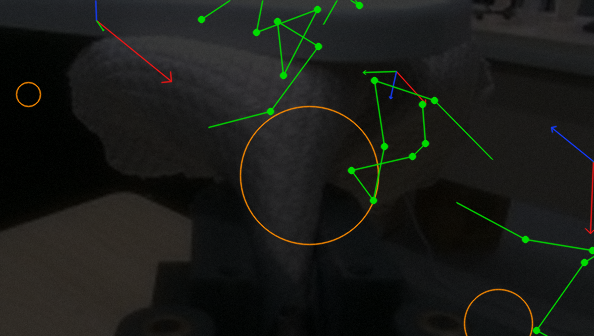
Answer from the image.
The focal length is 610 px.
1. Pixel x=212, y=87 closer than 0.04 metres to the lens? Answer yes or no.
no
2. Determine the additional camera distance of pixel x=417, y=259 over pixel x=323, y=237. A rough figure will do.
1.93 metres
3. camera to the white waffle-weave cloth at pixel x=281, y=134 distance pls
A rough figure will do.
0.08 metres
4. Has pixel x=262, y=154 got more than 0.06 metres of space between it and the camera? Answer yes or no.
yes
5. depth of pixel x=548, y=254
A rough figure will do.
2.13 metres
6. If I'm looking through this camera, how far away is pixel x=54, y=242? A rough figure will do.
0.63 metres
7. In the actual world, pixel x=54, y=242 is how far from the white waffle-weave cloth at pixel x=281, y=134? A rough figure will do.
0.61 metres
